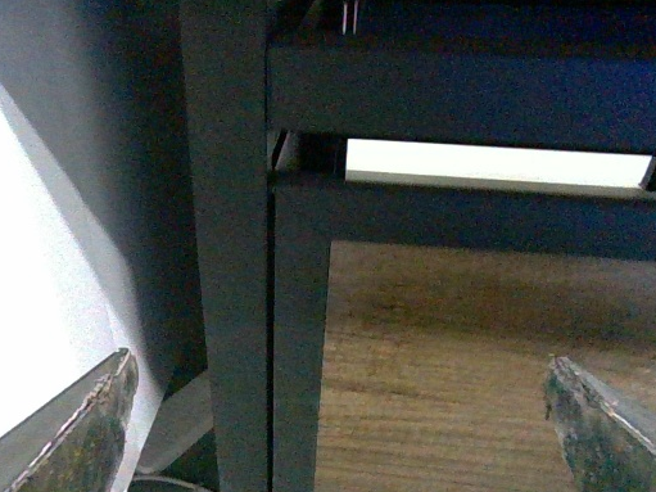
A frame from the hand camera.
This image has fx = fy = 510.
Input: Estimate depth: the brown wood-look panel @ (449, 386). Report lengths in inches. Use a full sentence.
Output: In camera coordinates, the brown wood-look panel @ (449, 386) has a depth of 12.0 inches.
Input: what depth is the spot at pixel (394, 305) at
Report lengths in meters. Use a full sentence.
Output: The spot at pixel (394, 305) sits 0.277 meters from the camera.
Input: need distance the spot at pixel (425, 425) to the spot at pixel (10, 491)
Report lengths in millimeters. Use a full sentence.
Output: The direct distance between the spot at pixel (425, 425) and the spot at pixel (10, 491) works out to 299 millimeters.
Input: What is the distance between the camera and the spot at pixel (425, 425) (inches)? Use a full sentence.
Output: The distance between the lens and the spot at pixel (425, 425) is 12.9 inches.
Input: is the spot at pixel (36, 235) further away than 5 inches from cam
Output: Yes
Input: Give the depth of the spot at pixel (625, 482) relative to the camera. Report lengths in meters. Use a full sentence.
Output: From where the picture was taken, the spot at pixel (625, 482) is about 0.081 meters away.
